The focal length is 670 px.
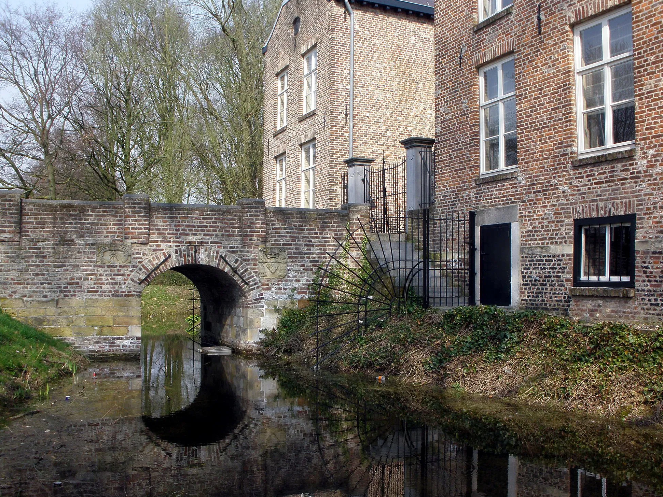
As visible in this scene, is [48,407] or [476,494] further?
[48,407]

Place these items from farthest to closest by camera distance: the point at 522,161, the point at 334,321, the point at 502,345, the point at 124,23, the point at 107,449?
the point at 124,23 → the point at 334,321 → the point at 522,161 → the point at 502,345 → the point at 107,449

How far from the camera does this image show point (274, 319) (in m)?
15.7

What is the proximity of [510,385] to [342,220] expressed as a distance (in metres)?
7.66

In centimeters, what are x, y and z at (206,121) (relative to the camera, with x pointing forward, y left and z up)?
(2757, 510, 518)

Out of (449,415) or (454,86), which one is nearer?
(449,415)

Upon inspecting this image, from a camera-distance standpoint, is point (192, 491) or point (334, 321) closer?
point (192, 491)

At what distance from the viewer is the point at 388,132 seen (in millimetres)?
20726

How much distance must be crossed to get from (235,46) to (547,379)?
23.0 m

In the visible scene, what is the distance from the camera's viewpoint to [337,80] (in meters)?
20.2

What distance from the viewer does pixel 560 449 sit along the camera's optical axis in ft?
22.1

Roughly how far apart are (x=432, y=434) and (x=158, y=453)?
294 centimetres

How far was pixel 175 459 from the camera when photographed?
256 inches

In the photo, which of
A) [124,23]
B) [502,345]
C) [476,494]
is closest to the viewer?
[476,494]

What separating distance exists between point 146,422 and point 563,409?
521 centimetres

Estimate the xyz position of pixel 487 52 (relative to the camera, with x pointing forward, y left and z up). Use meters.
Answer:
(13.20, -3.06, 3.86)

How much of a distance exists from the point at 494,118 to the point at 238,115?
656 inches

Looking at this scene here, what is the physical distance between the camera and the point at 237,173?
27596 mm

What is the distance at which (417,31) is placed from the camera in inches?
843

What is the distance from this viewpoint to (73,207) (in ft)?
46.7

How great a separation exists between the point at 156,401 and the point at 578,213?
7220 millimetres

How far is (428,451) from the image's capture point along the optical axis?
22.2 ft

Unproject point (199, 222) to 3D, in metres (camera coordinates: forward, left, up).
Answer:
(14.97, 2.93, 0.59)
